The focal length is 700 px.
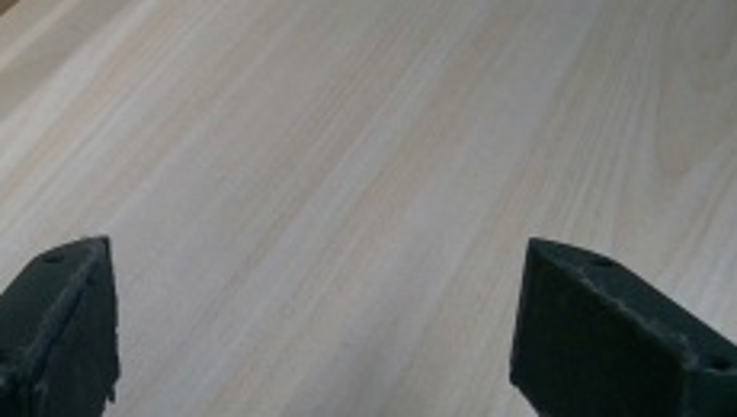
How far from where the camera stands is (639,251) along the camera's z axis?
0.620ft

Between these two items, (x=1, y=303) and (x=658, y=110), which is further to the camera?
(x=658, y=110)

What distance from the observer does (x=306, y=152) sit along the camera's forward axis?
0.192m

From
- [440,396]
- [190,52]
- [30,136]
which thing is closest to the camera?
[440,396]

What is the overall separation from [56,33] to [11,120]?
35 millimetres

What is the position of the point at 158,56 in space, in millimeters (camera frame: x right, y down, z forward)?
(-63, -46, 204)

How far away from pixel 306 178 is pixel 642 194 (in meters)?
0.090

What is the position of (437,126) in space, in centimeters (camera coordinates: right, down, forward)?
(1.8, -2.3, 20.3)

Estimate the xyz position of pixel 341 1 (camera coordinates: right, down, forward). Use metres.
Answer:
(-0.010, -0.066, 0.227)

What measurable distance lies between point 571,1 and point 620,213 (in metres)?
0.082

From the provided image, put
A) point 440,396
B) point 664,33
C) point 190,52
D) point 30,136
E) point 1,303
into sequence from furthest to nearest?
1. point 664,33
2. point 190,52
3. point 30,136
4. point 440,396
5. point 1,303

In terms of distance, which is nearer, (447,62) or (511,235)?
(511,235)

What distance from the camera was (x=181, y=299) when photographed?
162mm

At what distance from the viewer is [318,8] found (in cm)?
22.4

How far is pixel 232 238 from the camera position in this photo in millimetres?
174

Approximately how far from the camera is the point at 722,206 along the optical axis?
0.201m

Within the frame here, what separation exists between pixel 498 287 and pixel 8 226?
124 millimetres

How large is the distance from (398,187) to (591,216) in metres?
0.050

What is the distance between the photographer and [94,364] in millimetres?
84

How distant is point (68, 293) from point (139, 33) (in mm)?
149

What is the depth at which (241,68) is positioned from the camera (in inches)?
8.09

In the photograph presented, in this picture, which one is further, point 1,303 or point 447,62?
point 447,62

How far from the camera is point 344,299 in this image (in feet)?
0.554
